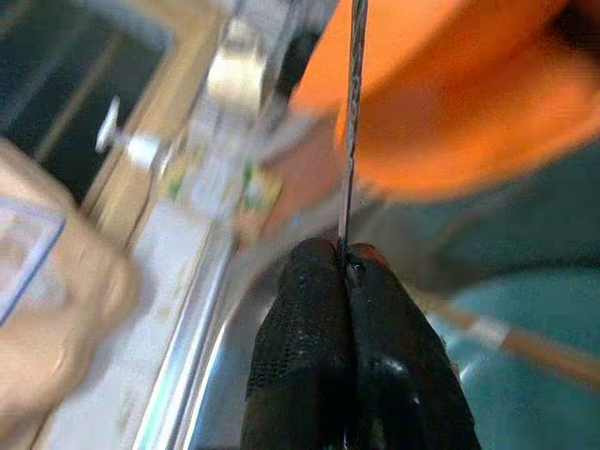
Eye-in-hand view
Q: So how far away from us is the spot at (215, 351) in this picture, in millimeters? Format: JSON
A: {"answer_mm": 370}
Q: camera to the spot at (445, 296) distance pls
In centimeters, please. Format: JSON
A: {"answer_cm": 30.9}
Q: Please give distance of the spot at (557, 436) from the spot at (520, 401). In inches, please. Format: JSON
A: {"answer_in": 1.0}
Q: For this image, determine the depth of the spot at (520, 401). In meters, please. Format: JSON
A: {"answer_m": 0.236}
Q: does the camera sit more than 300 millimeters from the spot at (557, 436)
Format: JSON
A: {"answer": false}
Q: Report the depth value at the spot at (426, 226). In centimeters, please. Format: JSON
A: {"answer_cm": 25.5}
